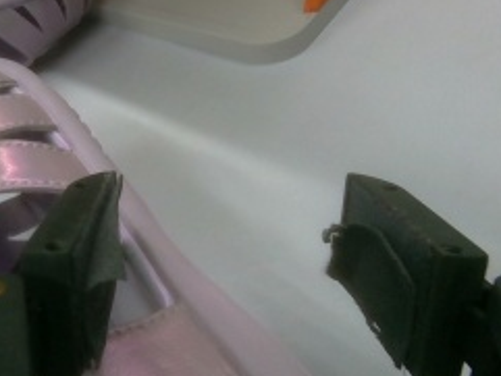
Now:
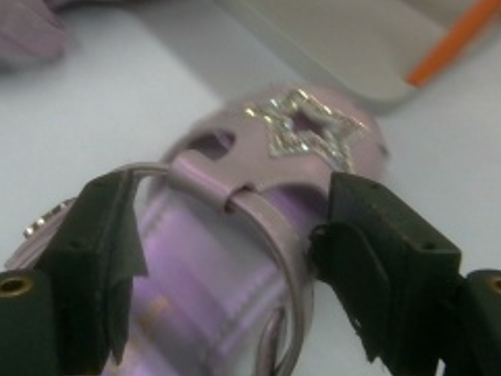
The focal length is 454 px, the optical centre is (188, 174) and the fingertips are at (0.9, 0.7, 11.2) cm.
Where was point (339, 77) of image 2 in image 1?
[241, 39]
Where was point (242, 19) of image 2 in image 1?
[146, 31]
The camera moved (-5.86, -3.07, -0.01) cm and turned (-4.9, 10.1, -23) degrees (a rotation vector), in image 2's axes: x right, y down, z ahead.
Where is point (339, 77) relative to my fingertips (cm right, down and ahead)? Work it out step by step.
In image 1: (241, 39)
Lens distortion: small
Corrected for the turn = (241, 39) rotated by (4.9, -10.1, 23) degrees = (220, 15)
Parallax in x = 220 − 339 = -119 px
Pixels from centre = 220 − 188 = 32 px
Depth = (focal length × move right − pixels from centre × move ahead) / parallax = (454 × (-5.86) − 32 × (-0.01)) / (-119) = (-2660.44 − (-0.32)) / (-119) = -2660.12 / (-119) = 22.4 cm
Right of the camera = (x − centre x) × depth / focal length = (339 − 188) × 22.4 / 454 = 7.5 cm
Down from the camera = (y − centre y) × depth / focal length = (77 − 174) × 22.4 / 454 = -4.8 cm
Offset = (right, down, depth) − fingertips = (7.5, -4.8, 22.4) − (0.9, 0.7, 11.2) = (6.6, -5.5, 11.2) cm
Would closing now pinch that exact spot? no
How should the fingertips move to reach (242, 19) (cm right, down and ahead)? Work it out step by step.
In image 1: (146, 31)
Lens distortion: small
Corrected for the turn = (146, 31) rotated by (4.9, -10.1, 23) degrees = (134, -37)
Parallax in x = 134 − 242 = -108 px
Pixels from centre = 134 − 188 = -54 px
Depth = (focal length × move right − pixels from centre × move ahead) / parallax = (454 × (-5.86) − (-54) × (-0.01)) / (-108) = (-2660.44 − 0.54) / (-108) = -2660.98 / (-108) = 24.6 cm
Right of the camera = (x − centre x) × depth / focal length = (242 − 188) × 24.6 / 454 = 2.9 cm
Down from the camera = (y − centre y) × depth / focal length = (19 − 174) × 24.6 / 454 = -8.4 cm
Offset = (right, down, depth) − fingertips = (2.9, -8.4, 24.6) − (0.9, 0.7, 11.2) = (2.0, -9.1, 13.4) cm
Would closing now pinch that exact spot? no
